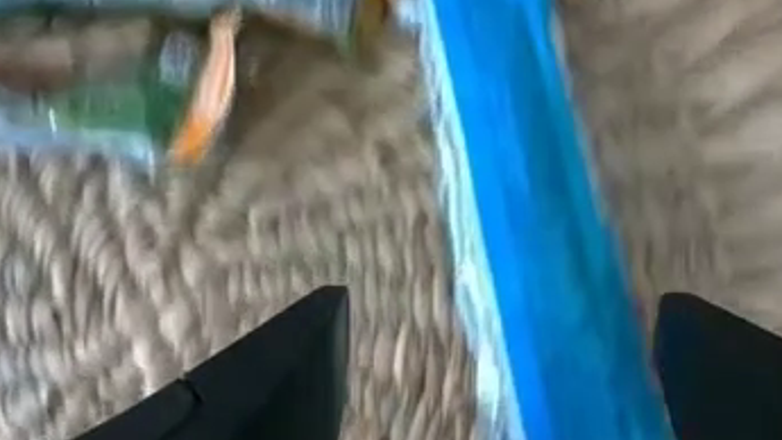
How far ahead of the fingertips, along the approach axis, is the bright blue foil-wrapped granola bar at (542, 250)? Around 1.1 in to go.
